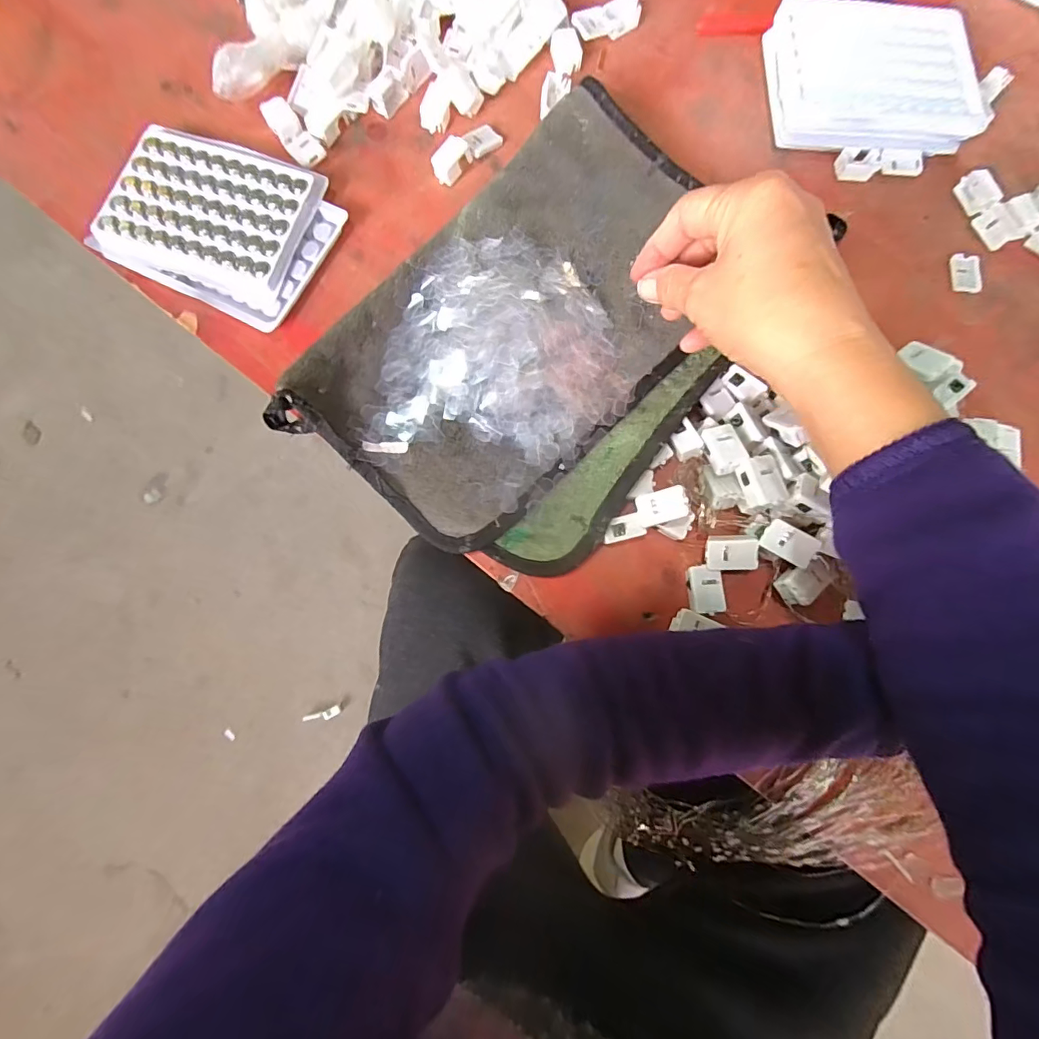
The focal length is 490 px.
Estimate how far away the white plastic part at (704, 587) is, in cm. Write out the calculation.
Edge pixels: (705, 564), (705, 615)
Physical span ~ 2.9 cm
Span in the image = 615 - 564 = 51 px
Distance = focal length * physical span / span in the image = 490 * 2.9 / 51 = 27.9 cm
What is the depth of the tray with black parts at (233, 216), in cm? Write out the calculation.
Edge pixels: (119, 175), (319, 268)
Physical span ~ 14.3 cm
Span in the image = sqrt((319 - 119)**2 + (268 - 175)**2) = 221 px
Distance = focal length * physical span / span in the image = 490 * 14.3 / 221 = 31.7 cm
